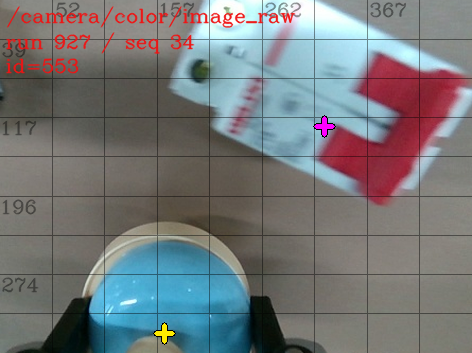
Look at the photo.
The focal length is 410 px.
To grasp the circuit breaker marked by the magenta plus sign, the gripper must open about 0.035 metres.
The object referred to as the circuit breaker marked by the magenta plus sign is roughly 0.067 metres long.
